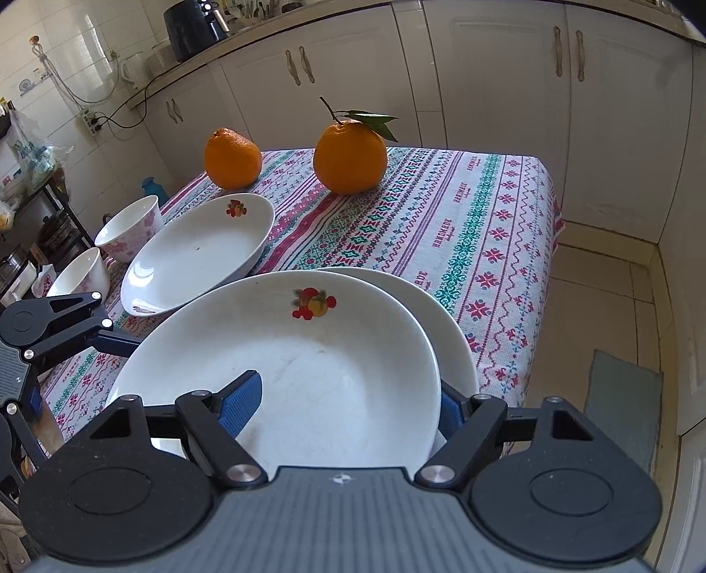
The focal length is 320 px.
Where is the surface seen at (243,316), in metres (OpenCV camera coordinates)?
(-0.059, 0.008, 0.193)

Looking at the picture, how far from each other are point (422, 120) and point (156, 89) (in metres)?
1.35

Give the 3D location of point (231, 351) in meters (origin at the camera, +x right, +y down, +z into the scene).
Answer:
(-0.065, 0.029, 0.188)

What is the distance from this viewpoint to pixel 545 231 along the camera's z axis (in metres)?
0.26

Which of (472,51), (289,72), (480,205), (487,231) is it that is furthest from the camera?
(289,72)

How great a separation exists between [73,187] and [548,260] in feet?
6.61

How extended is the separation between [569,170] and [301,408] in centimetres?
99.8

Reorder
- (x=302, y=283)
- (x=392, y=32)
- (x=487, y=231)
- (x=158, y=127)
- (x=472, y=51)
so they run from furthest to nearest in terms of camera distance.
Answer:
1. (x=158, y=127)
2. (x=392, y=32)
3. (x=472, y=51)
4. (x=487, y=231)
5. (x=302, y=283)

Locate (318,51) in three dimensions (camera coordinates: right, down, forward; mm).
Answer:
(-75, -812, 834)

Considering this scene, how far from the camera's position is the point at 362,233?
0.30m

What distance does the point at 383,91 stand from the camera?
0.86 meters

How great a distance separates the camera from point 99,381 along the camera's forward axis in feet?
0.84

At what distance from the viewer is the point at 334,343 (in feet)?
0.56

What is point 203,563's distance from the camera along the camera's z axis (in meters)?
0.03

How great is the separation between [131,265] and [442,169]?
1.221ft

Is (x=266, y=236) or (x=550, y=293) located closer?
(x=266, y=236)

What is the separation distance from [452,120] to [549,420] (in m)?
0.99

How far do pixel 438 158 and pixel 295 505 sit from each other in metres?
0.40

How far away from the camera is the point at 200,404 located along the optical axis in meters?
0.09

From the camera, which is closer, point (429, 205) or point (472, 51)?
point (429, 205)

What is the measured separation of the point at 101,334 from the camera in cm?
17.3

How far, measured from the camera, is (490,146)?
2.737 ft

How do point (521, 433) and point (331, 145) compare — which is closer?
point (521, 433)
